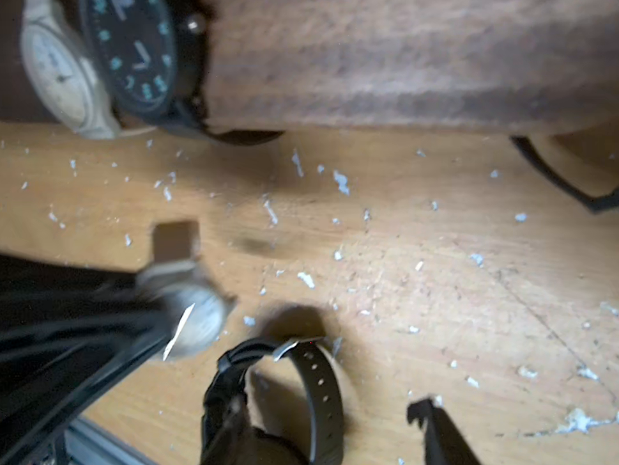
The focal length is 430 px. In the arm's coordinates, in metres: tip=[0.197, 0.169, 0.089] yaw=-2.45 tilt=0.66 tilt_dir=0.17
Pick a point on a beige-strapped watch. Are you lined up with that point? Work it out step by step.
Beige-strapped watch: pixel (193, 315)
Where the gripper would land if lowered straight down: (450, 303)
Error right in the picture ≈ -0.061 m
Error up in the picture ≈ 0.006 m (measured parallel to the ground, though from here the point appears below the landing spot)
Picture right, in the arm's axes = (cos(yaw), sin(yaw)) = (cos(-2.45), sin(-2.45)) = (-0.770, -0.638)
Picture up, in the arm's axes = (-sin(yaw), cos(yaw)) = (0.638, -0.770)
Move = error right * picture right + error up * picture up = -0.061 * (-0.770, -0.638) + 0.006 * (0.638, -0.770) = (0.051, 0.034) m
Target = tip + move = (0.197, 0.169) + (0.051, 0.034) = (0.248, 0.203) m
Length of the move = sqrt(0.051^2 + 0.034^2) = 0.061 m
Lined up (within 0.02 m)? 0.061 >= 0.02, so no
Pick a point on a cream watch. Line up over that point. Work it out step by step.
Cream watch: pixel (58, 68)
Where the gripper would land if lowered straight down: (450, 303)
Error right in the picture ≈ -0.095 m
Error up in the picture ≈ 0.078 m
Picture right, in the arm's axes = (cos(yaw), sin(yaw)) = (cos(-2.45), sin(-2.45)) = (-0.770, -0.638)
Picture up, in the arm's axes = (-sin(yaw), cos(yaw)) = (0.638, -0.770)
Move = error right * picture right + error up * picture up = -0.095 * (-0.770, -0.638) + 0.078 * (0.638, -0.770) = (0.123, 0.001) m
Target = tip + move = (0.197, 0.169) + (0.123, 0.001) = (0.320, 0.170) m
Length of the move = sqrt(0.123^2 + 0.001^2) = 0.123 m
Lined up before moving (within 0.02 m)? 0.123 >= 0.02, so no
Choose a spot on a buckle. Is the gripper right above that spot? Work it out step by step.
Buckle: pixel (285, 349)
Where the gripper would land if lowered straight down: (450, 303)
Error right in the picture ≈ -0.065 m
Error up in the picture ≈ -0.029 m
Picture right, in the arm's axes = (cos(yaw), sin(yaw)) = (cos(-2.45), sin(-2.45)) = (-0.770, -0.638)
Picture up, in the arm's axes = (-sin(yaw), cos(yaw)) = (0.638, -0.770)
Move = error right * picture right + error up * picture up = -0.065 * (-0.770, -0.638) + (-0.029) * (0.638, -0.770) = (0.032, 0.064) m
Target = tip + move = (0.197, 0.169) + (0.032, 0.064) = (0.229, 0.233) m
Length of the move = sqrt(0.032^2 + 0.064^2) = 0.072 m
Lined up (within 0.02 m)? 0.072 >= 0.02, so no
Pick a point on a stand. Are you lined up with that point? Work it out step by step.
Stand: pixel (469, 7)
Where the gripper would land if lowered straight down: (450, 303)
Error right in the picture ≈ 0.025 m
Error up in the picture ≈ 0.082 m
Picture right, in the arm's axes = (cos(yaw), sin(yaw)) = (cos(-2.45), sin(-2.45)) = (-0.770, -0.638)
Picture up, in the arm's axes = (-sin(yaw), cos(yaw)) = (0.638, -0.770)
Move = error right * picture right + error up * picture up = 0.025 * (-0.770, -0.638) + 0.082 * (0.638, -0.770) = (0.033, -0.079) m
Target = tip + move = (0.197, 0.169) + (0.033, -0.079) = (0.230, 0.090) m
Length of the move = sqrt(0.033^2 + (-0.079)^2) = 0.086 m
Lined up (within 0.02 m)? 0.086 >= 0.02, so no
